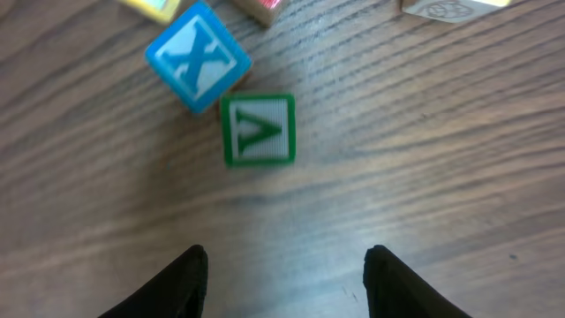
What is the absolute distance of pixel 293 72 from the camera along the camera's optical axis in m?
0.14

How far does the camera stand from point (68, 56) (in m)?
0.13

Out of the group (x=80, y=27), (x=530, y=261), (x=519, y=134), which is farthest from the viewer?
(x=530, y=261)

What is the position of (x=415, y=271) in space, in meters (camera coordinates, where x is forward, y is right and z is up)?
(0.173, 0.080, -0.068)

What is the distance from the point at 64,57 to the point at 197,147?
0.240 ft

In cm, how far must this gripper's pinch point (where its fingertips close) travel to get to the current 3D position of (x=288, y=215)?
6.4

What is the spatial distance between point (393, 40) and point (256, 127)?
0.273 ft

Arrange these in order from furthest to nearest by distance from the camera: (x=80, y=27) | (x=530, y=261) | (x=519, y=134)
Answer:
(x=530, y=261) > (x=519, y=134) > (x=80, y=27)

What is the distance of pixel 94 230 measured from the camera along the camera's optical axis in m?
0.15

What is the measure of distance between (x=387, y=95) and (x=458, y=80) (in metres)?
0.04

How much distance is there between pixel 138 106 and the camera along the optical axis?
14.1cm

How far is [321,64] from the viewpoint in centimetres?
14.1

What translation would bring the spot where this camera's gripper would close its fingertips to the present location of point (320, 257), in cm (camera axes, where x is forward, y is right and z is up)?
(7.2, 2.3, -2.3)

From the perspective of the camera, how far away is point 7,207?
14.9cm

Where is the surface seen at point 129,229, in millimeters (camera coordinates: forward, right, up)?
(156, -84, -38)

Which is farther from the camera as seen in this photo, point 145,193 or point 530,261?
point 530,261

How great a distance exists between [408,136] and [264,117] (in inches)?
3.27

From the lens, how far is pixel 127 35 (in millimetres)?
133

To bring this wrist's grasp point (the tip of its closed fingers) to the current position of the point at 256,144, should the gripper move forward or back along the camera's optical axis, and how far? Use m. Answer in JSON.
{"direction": "forward", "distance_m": 0.021}

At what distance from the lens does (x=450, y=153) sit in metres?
0.16

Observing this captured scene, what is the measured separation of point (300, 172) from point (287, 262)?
0.180 ft

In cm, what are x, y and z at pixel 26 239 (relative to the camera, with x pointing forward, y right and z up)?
(15.4, -14.0, -4.3)

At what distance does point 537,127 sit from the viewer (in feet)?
0.51

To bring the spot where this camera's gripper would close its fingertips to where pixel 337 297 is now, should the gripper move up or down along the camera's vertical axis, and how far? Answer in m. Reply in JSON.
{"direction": "down", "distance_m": 0.050}

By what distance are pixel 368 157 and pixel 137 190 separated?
0.407 feet

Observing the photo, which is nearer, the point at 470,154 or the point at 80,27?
the point at 80,27

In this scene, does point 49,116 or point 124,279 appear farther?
point 124,279
